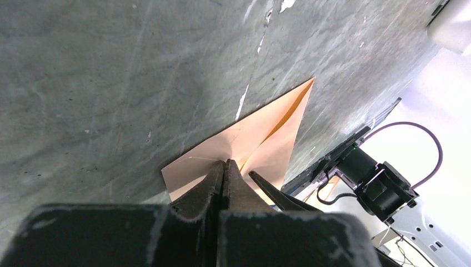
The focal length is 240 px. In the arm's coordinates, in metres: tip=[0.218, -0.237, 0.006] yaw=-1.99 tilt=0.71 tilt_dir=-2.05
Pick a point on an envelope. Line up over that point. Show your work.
Envelope: at (255, 142)
Where the gripper would land: (222, 160)
Gap right in the picture: about 0.028 m
Gap up in the picture: about -0.003 m
Picture right, in the arm's axes = (cos(yaw), sin(yaw)) = (cos(-1.99), sin(-1.99)) = (-0.407, -0.913)
Picture up, in the arm's axes = (-sin(yaw), cos(yaw)) = (0.913, -0.407)
Move = gap right * picture right + gap up * picture up = 0.028 * (-0.407, -0.913) + (-0.003) * (0.913, -0.407) = (-0.014, -0.024) m
Target = tip + move = (0.218, -0.237) + (-0.014, -0.024) = (0.204, -0.261) m
Length of the move = sqrt((-0.014)^2 + (-0.024)^2) = 0.028 m
Lined up before moving (within 0.02 m)? 0.028 >= 0.02, so no
